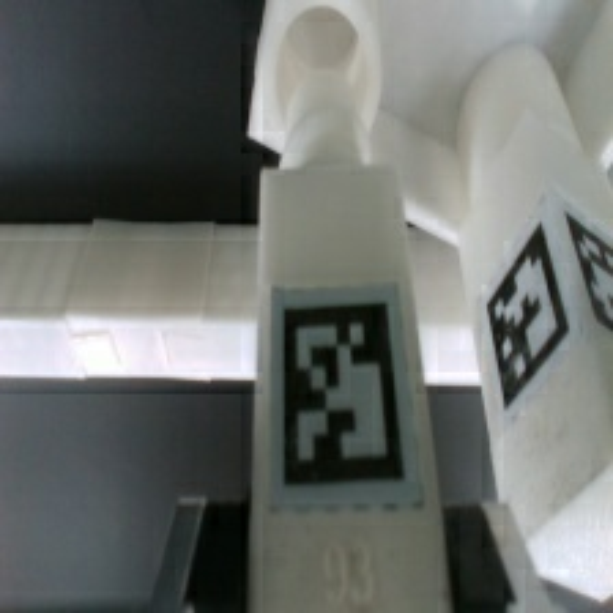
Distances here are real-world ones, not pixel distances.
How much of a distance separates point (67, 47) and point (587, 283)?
162 mm

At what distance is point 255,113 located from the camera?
124mm

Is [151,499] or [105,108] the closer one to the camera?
[105,108]

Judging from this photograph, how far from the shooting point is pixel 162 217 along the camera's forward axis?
0.179m

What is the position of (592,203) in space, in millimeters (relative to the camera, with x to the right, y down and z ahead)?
(76, -15, 117)

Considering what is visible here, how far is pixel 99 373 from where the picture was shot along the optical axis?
0.569 feet

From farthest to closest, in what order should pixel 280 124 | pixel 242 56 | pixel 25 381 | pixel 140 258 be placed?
1. pixel 25 381
2. pixel 140 258
3. pixel 242 56
4. pixel 280 124

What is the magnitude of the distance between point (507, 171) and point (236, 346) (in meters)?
0.098

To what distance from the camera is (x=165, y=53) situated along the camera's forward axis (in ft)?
0.487

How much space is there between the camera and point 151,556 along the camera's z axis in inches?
12.62

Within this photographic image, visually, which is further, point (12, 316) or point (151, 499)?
point (151, 499)

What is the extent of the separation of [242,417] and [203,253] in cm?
8.4

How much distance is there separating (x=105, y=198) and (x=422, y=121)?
4.94 inches

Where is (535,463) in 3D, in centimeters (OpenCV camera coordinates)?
(5.1, 2.1, 9.9)

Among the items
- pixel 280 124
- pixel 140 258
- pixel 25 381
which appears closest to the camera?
pixel 280 124

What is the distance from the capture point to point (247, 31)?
144 mm

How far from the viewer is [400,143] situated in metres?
0.148

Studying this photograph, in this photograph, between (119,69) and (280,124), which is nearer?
(280,124)

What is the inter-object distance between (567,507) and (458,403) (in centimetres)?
14.2

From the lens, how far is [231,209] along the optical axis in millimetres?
176

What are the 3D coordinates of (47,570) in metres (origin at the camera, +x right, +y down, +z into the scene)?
(-0.203, 0.117, 0.335)

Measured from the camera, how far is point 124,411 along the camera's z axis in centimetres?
24.1
